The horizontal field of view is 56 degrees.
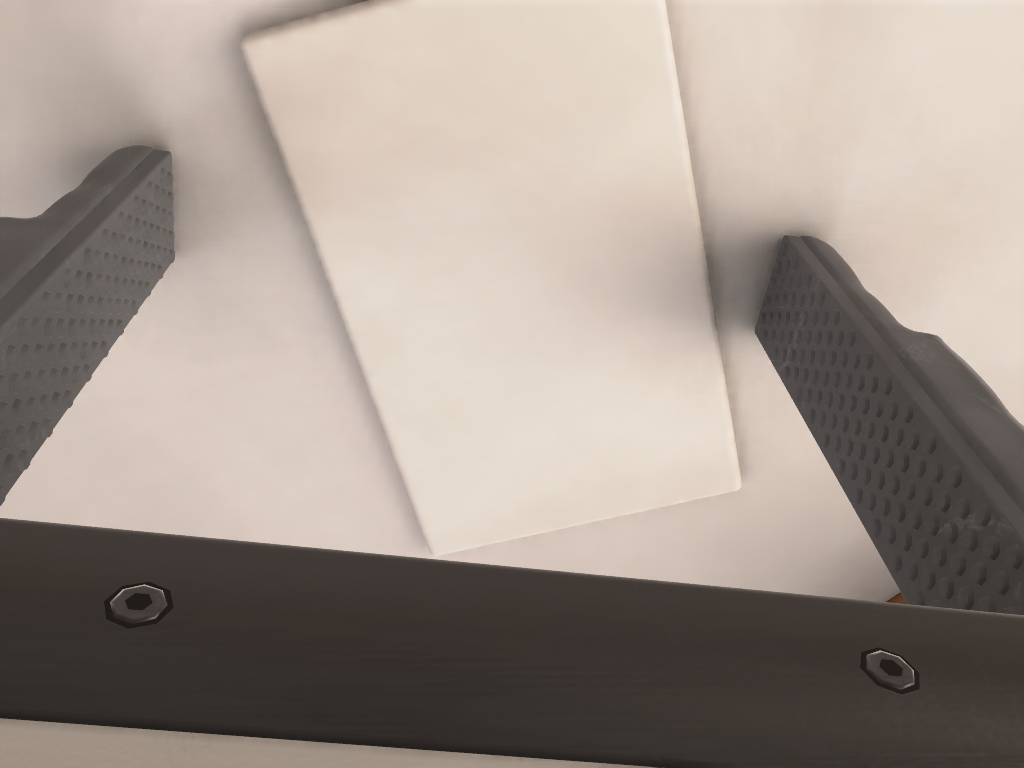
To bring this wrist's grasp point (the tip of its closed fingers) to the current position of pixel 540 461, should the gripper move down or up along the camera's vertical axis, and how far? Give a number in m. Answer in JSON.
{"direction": "down", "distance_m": 0.048}

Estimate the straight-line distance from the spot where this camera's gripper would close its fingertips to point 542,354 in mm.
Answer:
28

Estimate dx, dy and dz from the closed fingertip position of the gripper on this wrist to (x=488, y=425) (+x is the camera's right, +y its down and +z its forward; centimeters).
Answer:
(0.1, 3.9, 1.7)

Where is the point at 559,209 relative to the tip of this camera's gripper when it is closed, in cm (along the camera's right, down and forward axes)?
(1.7, -0.6, -0.9)

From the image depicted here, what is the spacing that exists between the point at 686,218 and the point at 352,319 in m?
0.07

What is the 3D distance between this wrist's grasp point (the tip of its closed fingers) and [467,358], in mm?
25

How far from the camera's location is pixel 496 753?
0.07 m

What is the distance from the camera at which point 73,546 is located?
75 mm

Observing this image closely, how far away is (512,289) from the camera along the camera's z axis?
0.676 ft

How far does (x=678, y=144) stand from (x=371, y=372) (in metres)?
0.08

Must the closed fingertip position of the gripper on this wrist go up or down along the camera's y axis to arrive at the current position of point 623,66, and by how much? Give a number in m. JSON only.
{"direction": "up", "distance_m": 0.031}

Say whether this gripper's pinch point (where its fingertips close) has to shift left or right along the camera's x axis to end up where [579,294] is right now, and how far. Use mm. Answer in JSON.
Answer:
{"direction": "right", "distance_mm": 21}

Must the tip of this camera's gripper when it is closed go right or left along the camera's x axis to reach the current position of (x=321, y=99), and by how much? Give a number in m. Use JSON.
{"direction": "left", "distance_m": 0.030}

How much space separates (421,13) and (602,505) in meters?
0.12

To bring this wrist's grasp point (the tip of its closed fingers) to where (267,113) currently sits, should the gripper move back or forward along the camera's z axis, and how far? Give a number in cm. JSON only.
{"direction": "back", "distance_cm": 2.0}

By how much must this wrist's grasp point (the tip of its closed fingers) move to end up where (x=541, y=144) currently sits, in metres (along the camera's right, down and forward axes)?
(0.013, -0.018, -0.015)

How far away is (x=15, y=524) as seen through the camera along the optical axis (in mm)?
76

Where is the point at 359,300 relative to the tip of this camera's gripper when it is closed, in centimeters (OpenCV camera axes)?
(-2.6, 1.2, 0.0)

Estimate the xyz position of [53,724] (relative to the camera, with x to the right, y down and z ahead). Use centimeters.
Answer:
(-2.9, 2.2, 6.1)

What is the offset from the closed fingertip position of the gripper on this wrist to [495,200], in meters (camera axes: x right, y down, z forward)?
(0.003, -0.008, -0.010)
